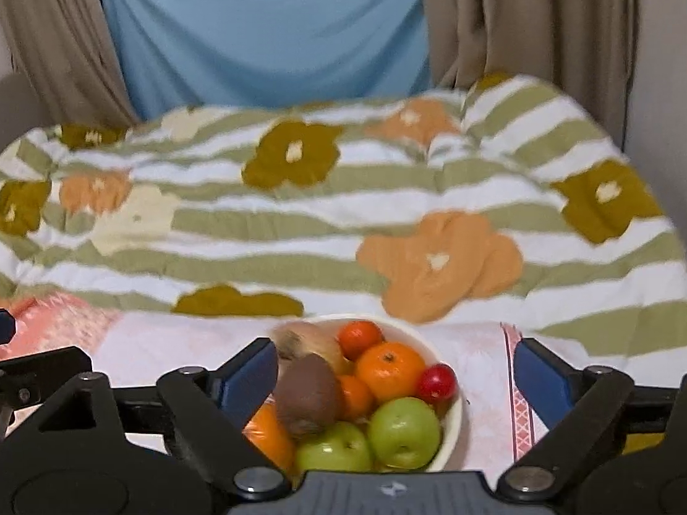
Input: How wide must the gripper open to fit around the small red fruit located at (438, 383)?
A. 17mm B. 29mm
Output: B. 29mm
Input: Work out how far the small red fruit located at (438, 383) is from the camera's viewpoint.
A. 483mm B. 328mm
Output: B. 328mm
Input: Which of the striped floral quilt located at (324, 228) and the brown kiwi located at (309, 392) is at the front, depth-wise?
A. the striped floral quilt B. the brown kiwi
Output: B. the brown kiwi
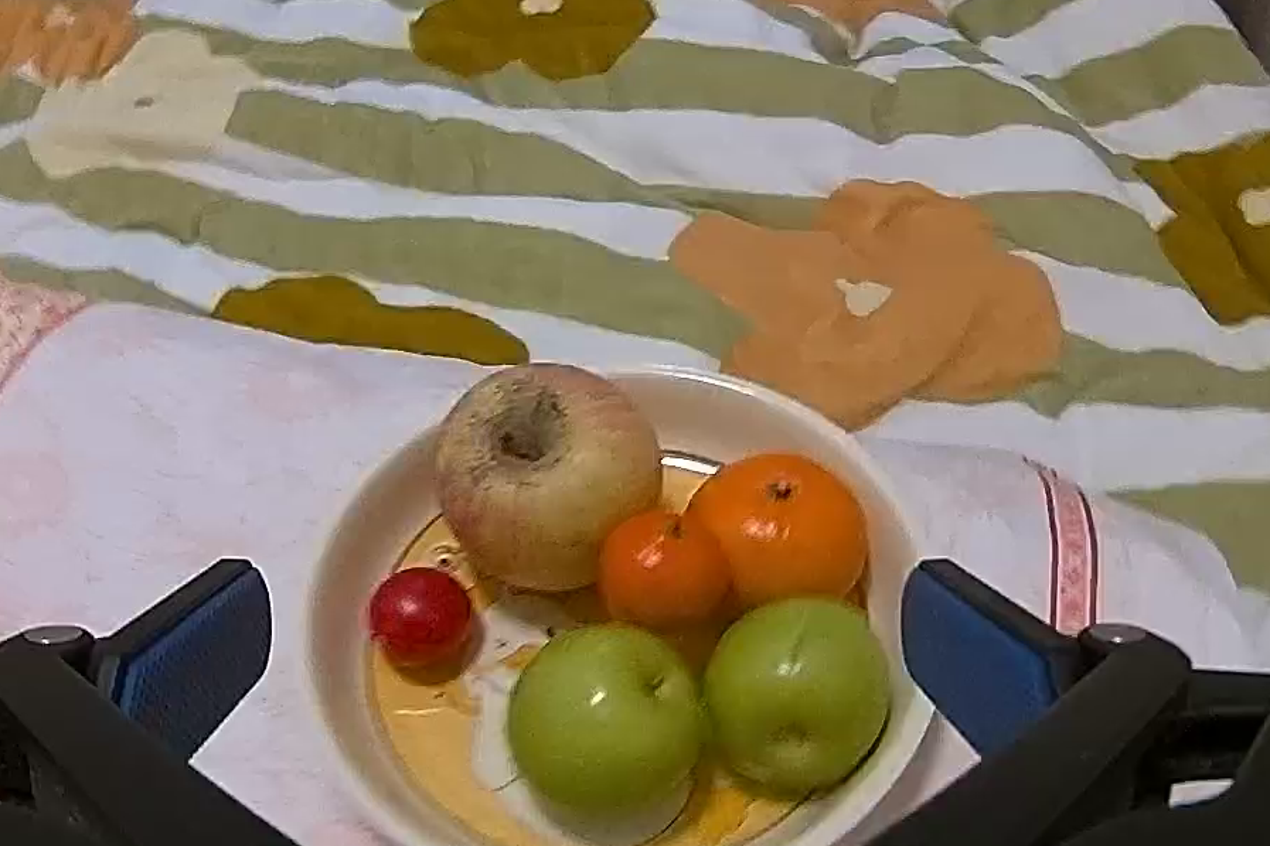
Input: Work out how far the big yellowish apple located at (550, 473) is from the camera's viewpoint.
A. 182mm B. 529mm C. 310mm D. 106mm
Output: C. 310mm
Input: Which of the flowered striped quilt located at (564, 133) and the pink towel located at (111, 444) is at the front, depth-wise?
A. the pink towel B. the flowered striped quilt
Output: A. the pink towel
